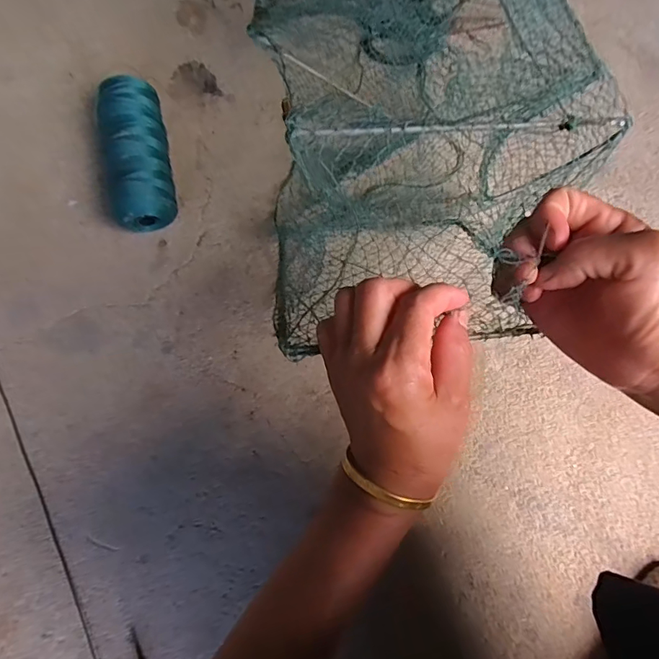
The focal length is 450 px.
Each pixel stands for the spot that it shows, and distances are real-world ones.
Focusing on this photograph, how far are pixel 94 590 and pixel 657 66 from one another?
882 millimetres

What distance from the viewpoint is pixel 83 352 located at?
48.7 centimetres

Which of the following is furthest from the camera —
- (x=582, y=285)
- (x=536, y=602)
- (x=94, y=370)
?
(x=94, y=370)

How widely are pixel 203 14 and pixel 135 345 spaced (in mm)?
443

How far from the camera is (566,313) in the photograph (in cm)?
26.3

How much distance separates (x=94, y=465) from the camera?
45.5 cm

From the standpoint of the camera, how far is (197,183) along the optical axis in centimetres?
53.4

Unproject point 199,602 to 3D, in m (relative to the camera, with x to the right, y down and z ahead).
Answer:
(-0.124, 0.260, 0.428)

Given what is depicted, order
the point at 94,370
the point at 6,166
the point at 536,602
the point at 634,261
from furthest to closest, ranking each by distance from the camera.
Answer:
the point at 6,166, the point at 94,370, the point at 536,602, the point at 634,261

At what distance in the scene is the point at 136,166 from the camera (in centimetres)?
47.0

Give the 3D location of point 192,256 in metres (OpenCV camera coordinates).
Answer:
(-0.156, -0.083, 0.512)

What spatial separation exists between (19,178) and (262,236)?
0.993 feet

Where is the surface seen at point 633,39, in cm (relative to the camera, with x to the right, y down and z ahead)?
(39.0, -37.2, 57.6)

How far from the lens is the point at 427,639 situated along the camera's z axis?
41.9 centimetres

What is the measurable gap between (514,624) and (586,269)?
1.223ft

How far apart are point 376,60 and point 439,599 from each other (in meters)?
0.61

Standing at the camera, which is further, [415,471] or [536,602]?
[536,602]

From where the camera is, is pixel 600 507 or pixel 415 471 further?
pixel 600 507

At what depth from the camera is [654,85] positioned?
56.9 centimetres

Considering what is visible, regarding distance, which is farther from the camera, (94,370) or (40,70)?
(40,70)

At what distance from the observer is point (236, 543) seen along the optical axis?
0.44 meters

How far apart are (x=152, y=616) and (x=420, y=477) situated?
0.35 metres

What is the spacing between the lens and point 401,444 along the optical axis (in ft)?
0.74
